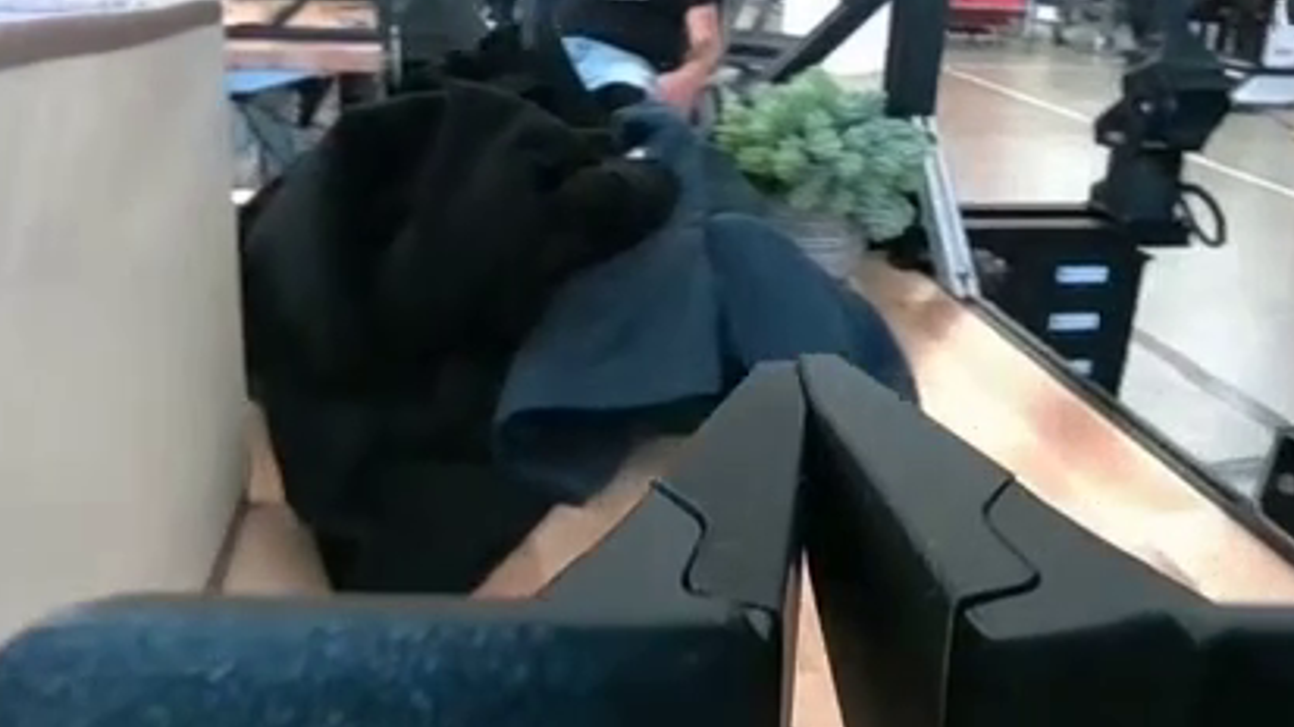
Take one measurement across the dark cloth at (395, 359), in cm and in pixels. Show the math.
Real size ≈ 24.6 cm
Opposite edges: (320, 543), (522, 53)
Size in pixels = √((522 - 320)² + (543 - 53)²) = 530 px
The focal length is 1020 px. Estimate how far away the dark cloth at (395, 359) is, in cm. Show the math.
Depth = focal length · real size / size in pixels = 1020 · 24.6 / 530 = 47.3 cm
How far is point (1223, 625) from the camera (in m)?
0.04
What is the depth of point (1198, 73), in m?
0.84
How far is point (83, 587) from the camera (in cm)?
25.1
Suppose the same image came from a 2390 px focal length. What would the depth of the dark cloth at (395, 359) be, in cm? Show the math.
Depth = focal length · real size / size in pixels = 2390 · 24.6 / 530 = 110.9 cm
